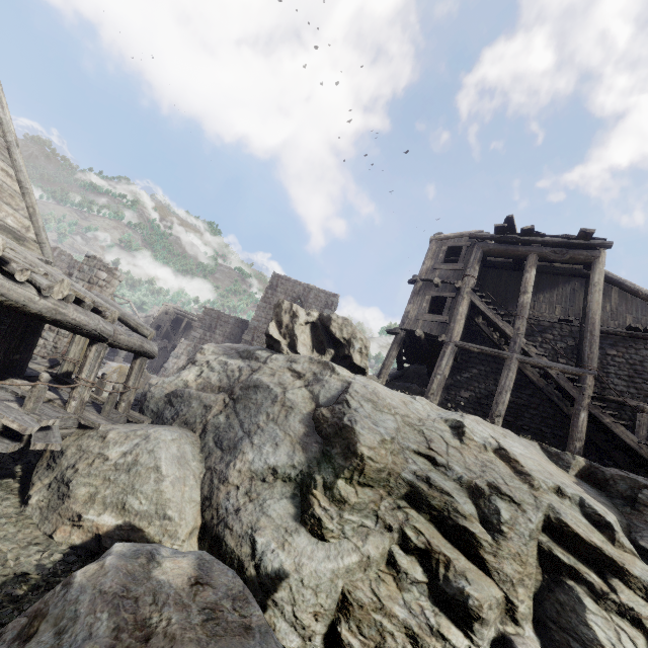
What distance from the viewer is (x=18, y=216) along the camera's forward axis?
7.48 metres

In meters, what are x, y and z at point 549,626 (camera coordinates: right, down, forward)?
(4.21, 5.64, 6.05)

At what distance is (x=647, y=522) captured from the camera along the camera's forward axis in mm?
7438

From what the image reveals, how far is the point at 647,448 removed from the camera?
390 inches

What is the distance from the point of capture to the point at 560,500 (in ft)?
23.8

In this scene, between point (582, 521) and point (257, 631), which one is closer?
point (257, 631)

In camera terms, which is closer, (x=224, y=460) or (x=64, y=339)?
(x=224, y=460)

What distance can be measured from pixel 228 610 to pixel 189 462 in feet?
21.0

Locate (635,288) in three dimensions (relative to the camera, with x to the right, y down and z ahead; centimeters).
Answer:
(1315, -152, 1368)

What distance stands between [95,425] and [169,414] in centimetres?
263

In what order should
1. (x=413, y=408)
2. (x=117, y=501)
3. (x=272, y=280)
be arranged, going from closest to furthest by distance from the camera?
1. (x=117, y=501)
2. (x=413, y=408)
3. (x=272, y=280)

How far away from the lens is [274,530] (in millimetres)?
6406

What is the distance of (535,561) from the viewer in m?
6.62

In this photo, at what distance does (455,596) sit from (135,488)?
256 inches

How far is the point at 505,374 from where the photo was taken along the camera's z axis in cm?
1229

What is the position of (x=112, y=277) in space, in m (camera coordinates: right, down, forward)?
(-9.85, -2.15, 15.12)

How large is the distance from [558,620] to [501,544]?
150 cm

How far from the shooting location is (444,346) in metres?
13.6

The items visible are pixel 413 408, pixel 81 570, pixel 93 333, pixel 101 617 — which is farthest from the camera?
pixel 413 408

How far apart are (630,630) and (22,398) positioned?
13.0 meters

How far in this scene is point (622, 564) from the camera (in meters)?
6.17

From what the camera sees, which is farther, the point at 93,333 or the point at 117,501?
the point at 93,333

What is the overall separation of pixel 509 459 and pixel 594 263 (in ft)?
32.0
